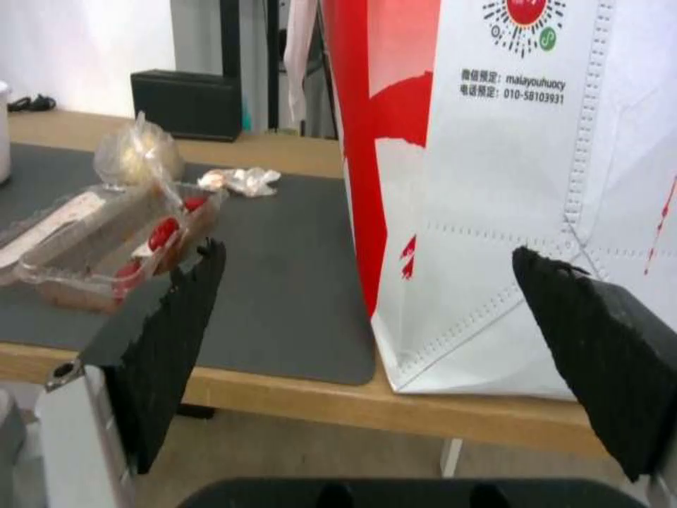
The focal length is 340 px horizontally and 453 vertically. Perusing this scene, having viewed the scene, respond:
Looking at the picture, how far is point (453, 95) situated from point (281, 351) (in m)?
0.192

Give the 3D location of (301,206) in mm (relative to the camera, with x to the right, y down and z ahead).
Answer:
(-59, -53, 513)

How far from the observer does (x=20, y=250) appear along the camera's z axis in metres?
0.330

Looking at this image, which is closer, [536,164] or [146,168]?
[536,164]

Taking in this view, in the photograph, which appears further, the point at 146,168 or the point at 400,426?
the point at 146,168

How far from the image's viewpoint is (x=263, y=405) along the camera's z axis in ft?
0.852

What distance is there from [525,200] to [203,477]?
1.127 meters

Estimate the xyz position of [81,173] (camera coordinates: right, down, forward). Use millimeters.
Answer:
(-402, -93, 526)

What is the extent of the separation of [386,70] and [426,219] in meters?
0.072

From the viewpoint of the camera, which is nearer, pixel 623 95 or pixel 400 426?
pixel 623 95

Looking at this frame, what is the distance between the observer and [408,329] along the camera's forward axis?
0.779 ft

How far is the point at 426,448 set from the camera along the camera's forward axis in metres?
1.202

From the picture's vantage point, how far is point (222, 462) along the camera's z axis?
42.51 inches

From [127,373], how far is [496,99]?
0.195 meters

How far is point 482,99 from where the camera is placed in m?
0.190

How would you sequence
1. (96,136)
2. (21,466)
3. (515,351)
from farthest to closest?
(96,136) > (515,351) > (21,466)

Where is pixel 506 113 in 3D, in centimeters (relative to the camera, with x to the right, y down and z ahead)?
(9.2, -5.9, 19.1)

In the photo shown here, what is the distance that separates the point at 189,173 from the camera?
562 mm

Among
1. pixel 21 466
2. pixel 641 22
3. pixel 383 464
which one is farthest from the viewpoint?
pixel 383 464

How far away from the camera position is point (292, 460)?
43.75 inches

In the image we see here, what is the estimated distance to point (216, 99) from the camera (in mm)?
722

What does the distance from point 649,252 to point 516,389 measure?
0.105 meters

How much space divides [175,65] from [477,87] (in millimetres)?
859
